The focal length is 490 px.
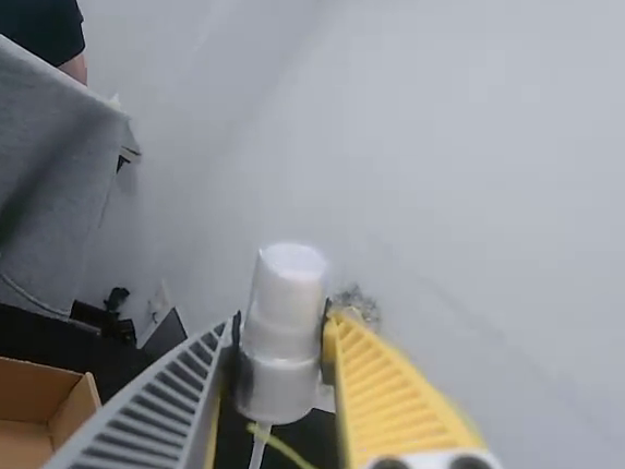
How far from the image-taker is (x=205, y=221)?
1416mm

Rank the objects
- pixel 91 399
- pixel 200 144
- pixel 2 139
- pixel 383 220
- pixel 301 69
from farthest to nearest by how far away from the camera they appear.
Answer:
1. pixel 200 144
2. pixel 301 69
3. pixel 383 220
4. pixel 2 139
5. pixel 91 399

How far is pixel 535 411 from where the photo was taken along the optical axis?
73.2 cm

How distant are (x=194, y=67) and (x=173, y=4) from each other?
0.208 m

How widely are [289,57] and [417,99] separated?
0.439 m

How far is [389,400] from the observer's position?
0.096 meters

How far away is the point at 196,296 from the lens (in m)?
1.357

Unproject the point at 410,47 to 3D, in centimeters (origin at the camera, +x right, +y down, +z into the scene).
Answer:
(20.7, -39.5, 105.5)

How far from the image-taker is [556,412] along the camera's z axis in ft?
2.337

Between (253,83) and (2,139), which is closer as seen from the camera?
(2,139)

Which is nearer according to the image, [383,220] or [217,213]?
[383,220]

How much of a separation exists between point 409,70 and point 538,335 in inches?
23.18

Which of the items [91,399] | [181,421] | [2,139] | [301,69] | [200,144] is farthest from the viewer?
[200,144]

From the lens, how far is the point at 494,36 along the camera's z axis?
0.926m

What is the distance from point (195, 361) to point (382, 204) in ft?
3.062

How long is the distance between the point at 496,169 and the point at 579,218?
0.165 m

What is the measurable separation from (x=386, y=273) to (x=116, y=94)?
987mm

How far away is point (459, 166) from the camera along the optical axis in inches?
36.17

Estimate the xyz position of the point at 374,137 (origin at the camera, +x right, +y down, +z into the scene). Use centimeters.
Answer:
(13.4, -20.9, 107.3)

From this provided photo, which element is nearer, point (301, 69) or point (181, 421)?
point (181, 421)

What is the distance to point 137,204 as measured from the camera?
1.663 metres

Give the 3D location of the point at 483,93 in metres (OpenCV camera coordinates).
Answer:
(0.313, -0.258, 0.917)

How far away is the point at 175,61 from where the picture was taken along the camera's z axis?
4.769 ft
